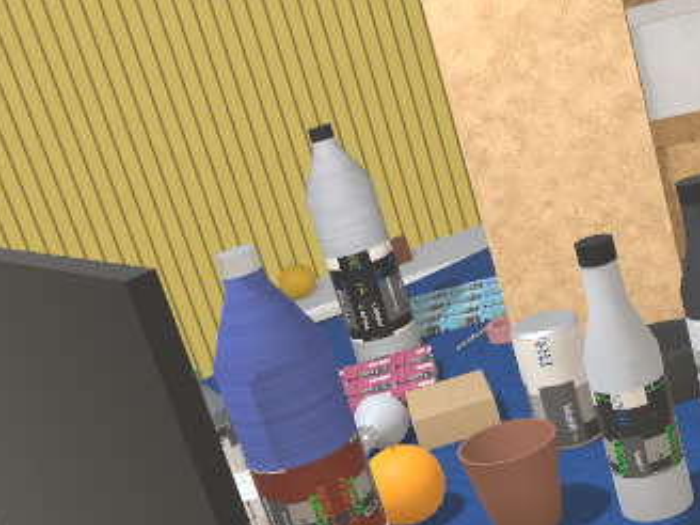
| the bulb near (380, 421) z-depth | 47.8 inches |
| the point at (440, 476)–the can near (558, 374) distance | 5.8 inches |
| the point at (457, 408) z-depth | 47.0 inches |
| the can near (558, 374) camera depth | 42.5 inches |
